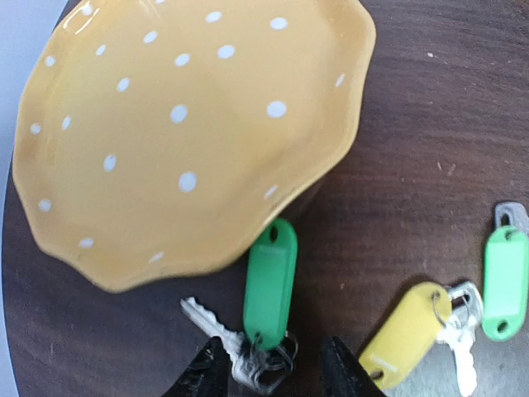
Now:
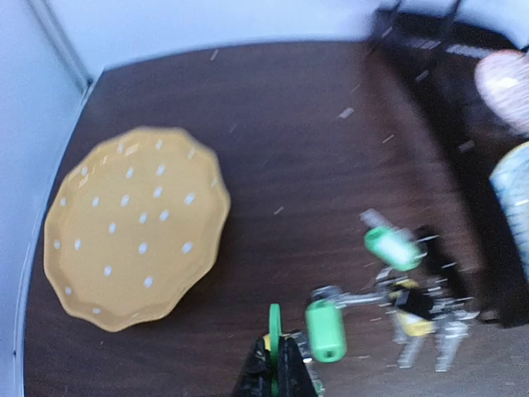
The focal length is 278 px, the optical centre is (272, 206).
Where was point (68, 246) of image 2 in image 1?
[52, 128]
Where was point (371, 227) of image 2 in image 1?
out of view
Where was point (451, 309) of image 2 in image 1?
out of view
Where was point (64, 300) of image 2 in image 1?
[37, 224]
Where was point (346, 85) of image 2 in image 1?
out of view
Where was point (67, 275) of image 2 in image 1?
[47, 179]
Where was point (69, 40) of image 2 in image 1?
out of view
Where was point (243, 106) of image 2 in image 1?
out of view
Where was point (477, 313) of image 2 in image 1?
out of view
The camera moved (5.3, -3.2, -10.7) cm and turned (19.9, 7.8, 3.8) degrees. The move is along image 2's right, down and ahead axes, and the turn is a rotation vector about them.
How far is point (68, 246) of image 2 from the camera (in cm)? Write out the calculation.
Match in image 1: (52, 128)
Lens distortion: too large to triangulate
Depth ≈ 21.4 cm
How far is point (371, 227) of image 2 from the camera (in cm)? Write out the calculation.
Match in image 1: out of view, so can't triangulate
Depth ≈ 22.9 cm
